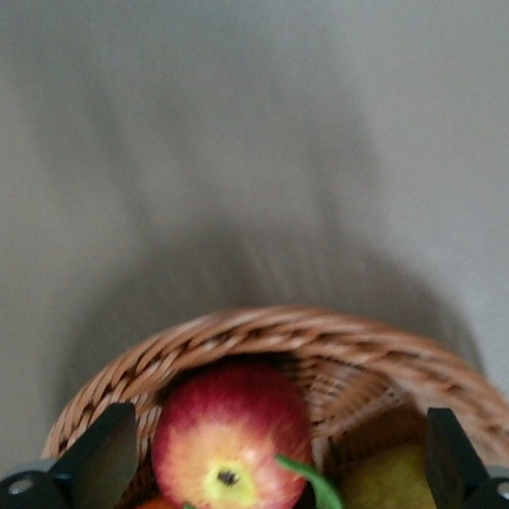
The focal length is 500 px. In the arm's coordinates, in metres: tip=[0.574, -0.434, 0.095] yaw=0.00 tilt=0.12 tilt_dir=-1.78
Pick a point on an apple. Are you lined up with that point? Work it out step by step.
Apple: at (237, 415)
Spot straight below the gripper: (294, 357)
Gap right in the image ≈ -0.021 m
Gap up in the image ≈ -0.008 m
Image right, in the arm's axes = (cos(yaw), sin(yaw)) = (cos(0.00), sin(0.00)) = (1.000, 0.000)
Image up, in the arm's axes = (-sin(yaw), cos(yaw)) = (0.000, 1.000)
Move = gap right × image right + gap up × image up = -0.021 × (1.000, 0.000) + (-0.008) × (0.000, 1.000) = (-0.021, -0.008) m
Goal = tip + move = (0.574, -0.434) + (-0.021, -0.008) = (0.553, -0.442) m
Distance to move = √((-0.021)² + (-0.008)²) = 0.022 m
Lined up (within 0.02 m)? 0.022 ≥ 0.02, so no
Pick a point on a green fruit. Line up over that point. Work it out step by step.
Green fruit: at (387, 493)
Spot straight below the gripper: (294, 357)
Gap right in the image ≈ 0.040 m
Gap up in the image ≈ -0.057 m
Image right, in the arm's axes = (cos(yaw), sin(yaw)) = (cos(0.00), sin(0.00)) = (1.000, 0.000)
Image up, in the arm's axes = (-sin(yaw), cos(yaw)) = (0.000, 1.000)
Move = gap right × image right + gap up × image up = 0.040 × (1.000, 0.000) + (-0.057) × (0.000, 1.000) = (0.040, -0.057) m
Goal = tip + move = (0.574, -0.434) + (0.040, -0.057) = (0.614, -0.491) m
Distance to move = √(0.040² + (-0.057)²) = 0.070 m
Already lined up (within 0.02 m)? 0.070 ≥ 0.02, so no
